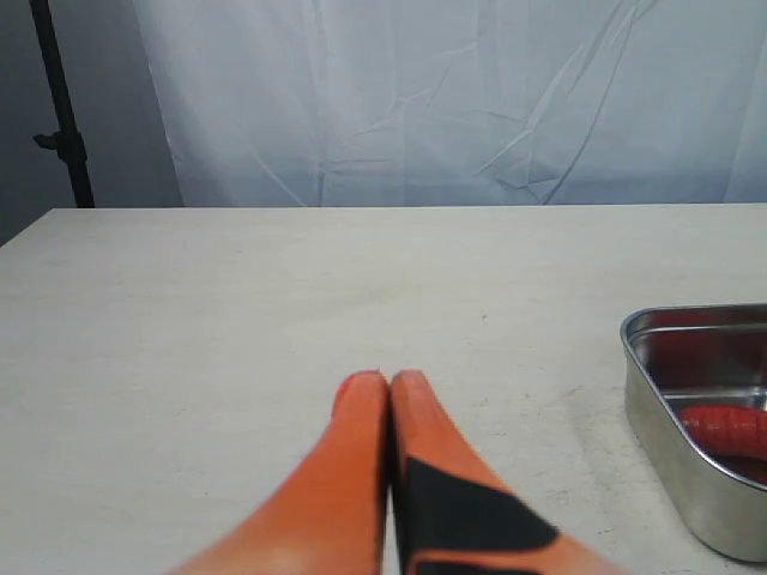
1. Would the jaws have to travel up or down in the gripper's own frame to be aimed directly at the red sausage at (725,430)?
The gripper should go down.
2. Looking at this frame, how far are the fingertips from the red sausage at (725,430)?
It measures 30.8 centimetres.
